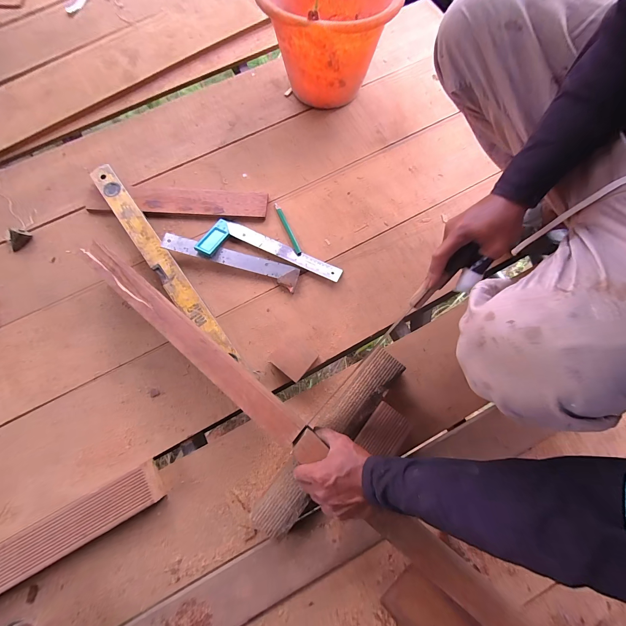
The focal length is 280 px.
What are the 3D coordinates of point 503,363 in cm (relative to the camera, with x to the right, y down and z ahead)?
(16.3, 4.3, 23.8)

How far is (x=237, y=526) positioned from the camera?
501 mm

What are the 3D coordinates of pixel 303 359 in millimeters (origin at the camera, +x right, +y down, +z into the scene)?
(-19, 89, 538)

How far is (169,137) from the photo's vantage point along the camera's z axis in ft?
2.263

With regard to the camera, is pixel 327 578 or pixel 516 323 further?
pixel 327 578

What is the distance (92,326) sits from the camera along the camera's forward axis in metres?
0.589

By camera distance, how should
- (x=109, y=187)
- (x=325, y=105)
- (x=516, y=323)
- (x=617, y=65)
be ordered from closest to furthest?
(x=516, y=323) → (x=617, y=65) → (x=109, y=187) → (x=325, y=105)

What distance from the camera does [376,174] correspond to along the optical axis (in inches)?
26.64

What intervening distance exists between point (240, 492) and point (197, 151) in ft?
2.509

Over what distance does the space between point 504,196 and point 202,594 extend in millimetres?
774

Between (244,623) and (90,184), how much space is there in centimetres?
93.7

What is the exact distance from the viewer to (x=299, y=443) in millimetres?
429

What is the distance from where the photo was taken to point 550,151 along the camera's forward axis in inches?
13.11

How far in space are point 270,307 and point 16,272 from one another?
562 mm

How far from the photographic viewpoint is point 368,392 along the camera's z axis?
0.517 meters

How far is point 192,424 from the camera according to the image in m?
0.544

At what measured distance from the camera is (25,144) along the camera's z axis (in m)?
0.684

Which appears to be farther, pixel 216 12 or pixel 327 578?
pixel 216 12

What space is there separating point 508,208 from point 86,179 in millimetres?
858

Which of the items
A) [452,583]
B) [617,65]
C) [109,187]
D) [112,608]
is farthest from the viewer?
[109,187]

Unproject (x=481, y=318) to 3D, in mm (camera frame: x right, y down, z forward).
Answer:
(152, 5, 252)

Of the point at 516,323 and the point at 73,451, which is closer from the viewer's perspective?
the point at 516,323

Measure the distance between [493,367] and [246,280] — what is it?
490mm
